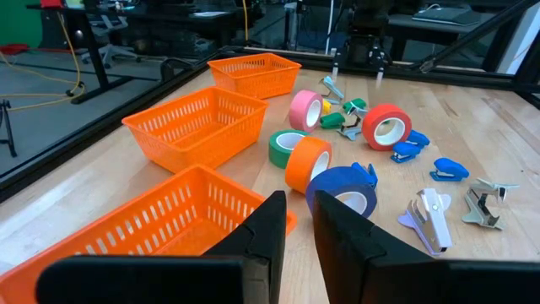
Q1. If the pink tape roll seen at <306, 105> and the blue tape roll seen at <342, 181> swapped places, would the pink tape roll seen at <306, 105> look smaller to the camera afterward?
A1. no

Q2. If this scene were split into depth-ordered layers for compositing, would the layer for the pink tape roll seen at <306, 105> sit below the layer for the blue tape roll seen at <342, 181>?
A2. yes

